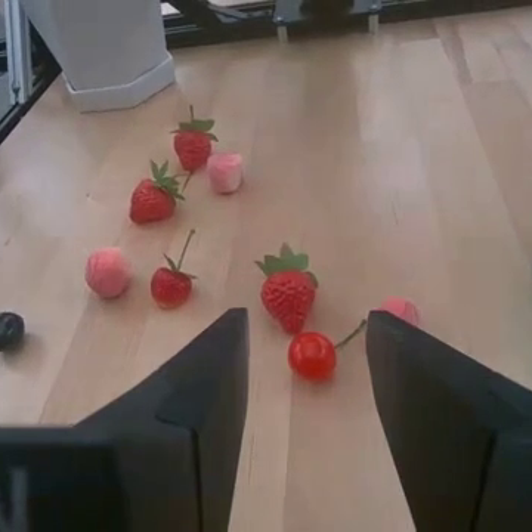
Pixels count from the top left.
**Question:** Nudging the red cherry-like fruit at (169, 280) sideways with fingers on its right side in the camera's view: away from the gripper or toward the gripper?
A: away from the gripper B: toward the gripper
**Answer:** A

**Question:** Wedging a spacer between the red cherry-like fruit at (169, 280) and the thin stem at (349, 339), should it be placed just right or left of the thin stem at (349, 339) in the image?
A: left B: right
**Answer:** A

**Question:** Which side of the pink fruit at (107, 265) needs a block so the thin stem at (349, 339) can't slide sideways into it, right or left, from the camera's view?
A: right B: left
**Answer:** A

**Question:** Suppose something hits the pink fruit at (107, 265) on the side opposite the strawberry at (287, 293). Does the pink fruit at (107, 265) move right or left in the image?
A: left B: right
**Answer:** B

